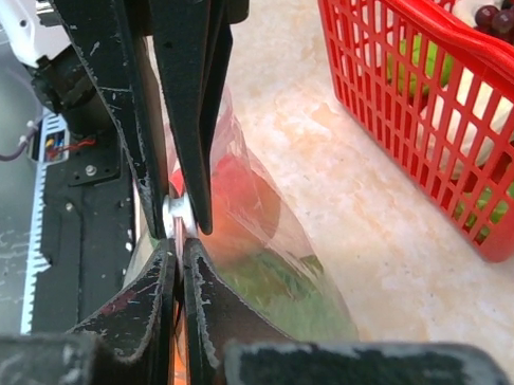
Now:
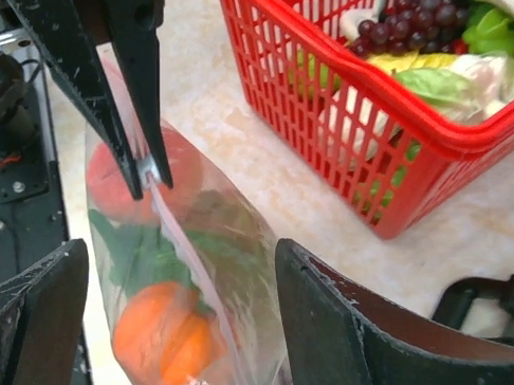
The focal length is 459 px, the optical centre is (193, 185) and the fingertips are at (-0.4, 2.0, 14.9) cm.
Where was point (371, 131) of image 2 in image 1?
[488, 127]
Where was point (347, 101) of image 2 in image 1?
[459, 90]
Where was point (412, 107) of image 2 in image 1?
out of view
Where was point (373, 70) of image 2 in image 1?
[499, 46]
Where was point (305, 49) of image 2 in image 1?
[410, 30]
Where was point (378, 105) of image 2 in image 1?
[500, 91]
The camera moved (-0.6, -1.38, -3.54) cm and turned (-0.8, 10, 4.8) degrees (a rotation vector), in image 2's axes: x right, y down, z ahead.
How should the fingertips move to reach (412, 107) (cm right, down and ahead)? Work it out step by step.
Same point in image 1: out of view, so can't triangulate
Depth ≈ 28.3 cm
Right of the camera = (x - centre x) · depth / focal length = (412 - 193) · 28.3 / 459 = 13.5 cm
Down from the camera = (y - centre y) · depth / focal length = (107 - 185) · 28.3 / 459 = -4.8 cm
From the fingertips = (right, down, depth) - fingertips = (13.5, -4.8, 28.3) - (-0.4, 2.0, 14.9) = (13.9, -6.8, 13.4) cm
If I closed now, would that point be between the fingertips? no
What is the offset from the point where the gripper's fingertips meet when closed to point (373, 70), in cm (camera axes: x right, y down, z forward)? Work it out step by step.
Same point in image 1: (499, 46)
Lens distortion: small
With the camera's turn undone = (499, 46) rotated by (0.8, -10, -4.8) degrees = (384, 32)
Parallax in y = 32 - 70 = -38 px
Pixels from centre = 32 - 185 = -153 px
Depth = (focal length · move down - pixels from centre · move ahead) / parallax = (459 · (-1.38) - (-153) · (-3.54)) / (-38) = (-633.42 - 541.62) / (-38) = -1175.04 / (-38) = 30.9 cm
Right of the camera = (x - centre x) · depth / focal length = (373 - 193) · 30.9 / 459 = 12.1 cm
Down from the camera = (y - centre y) · depth / focal length = (70 - 185) · 30.9 / 459 = -7.7 cm
From the fingertips = (right, down, depth) - fingertips = (12.1, -7.7, 30.9) - (-0.4, 2.0, 14.9) = (12.5, -9.7, 16.0) cm
If I closed now, would that point be between the fingertips? no
